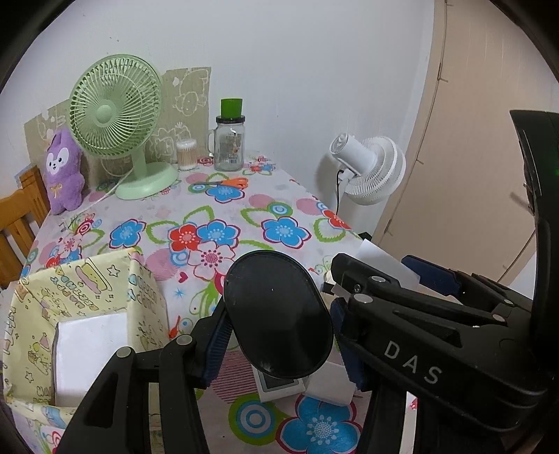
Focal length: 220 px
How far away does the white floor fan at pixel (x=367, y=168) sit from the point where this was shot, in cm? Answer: Roughly 68.6 centimeters.
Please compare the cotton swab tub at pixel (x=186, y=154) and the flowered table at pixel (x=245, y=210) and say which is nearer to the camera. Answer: The flowered table is in front.
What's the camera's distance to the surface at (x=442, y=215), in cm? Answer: 89.2 centimeters, roughly.
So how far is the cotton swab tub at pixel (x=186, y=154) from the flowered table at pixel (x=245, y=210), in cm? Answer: My estimate is 26.1 centimeters.
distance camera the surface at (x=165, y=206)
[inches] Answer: 15.1 inches, roughly.
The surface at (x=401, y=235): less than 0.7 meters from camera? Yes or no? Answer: no
